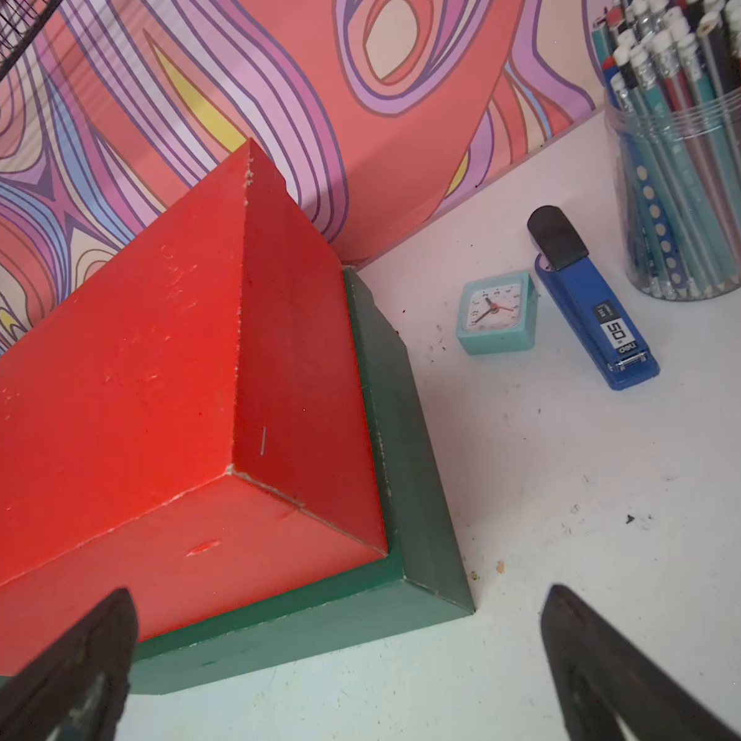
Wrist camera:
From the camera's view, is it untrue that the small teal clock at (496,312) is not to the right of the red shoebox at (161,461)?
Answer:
yes
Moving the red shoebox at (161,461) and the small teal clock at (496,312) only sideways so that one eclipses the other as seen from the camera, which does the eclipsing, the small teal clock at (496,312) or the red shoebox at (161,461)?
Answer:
the red shoebox
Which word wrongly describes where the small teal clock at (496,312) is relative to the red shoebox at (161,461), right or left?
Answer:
left
